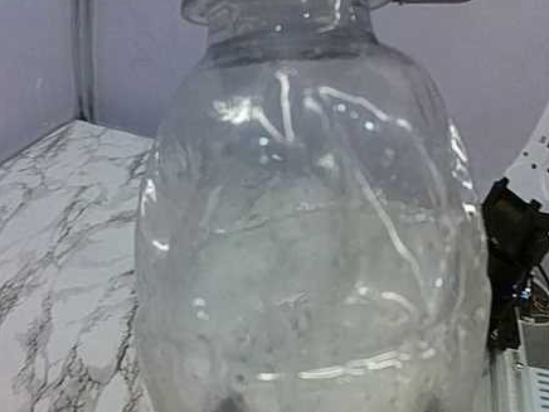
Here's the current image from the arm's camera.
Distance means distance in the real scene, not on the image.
point-to-point distance pixel x=495, y=348–pixel x=310, y=43: 18.0 inches
point-to-point distance pixel x=540, y=200–pixel x=288, y=140: 16.0 inches
point-to-point distance pixel x=514, y=77–pixel x=131, y=240: 22.9 inches
pixel x=475, y=93 vs pixel x=310, y=43 depth delta: 20.1 inches
viewer distance to pixel x=495, y=348: 16.2 inches
pixel x=540, y=200 depth from viewpoint: 14.7 inches
distance from camera to pixel x=131, y=240: 19.9 inches
pixel x=514, y=77 depth estimate: 21.4 inches
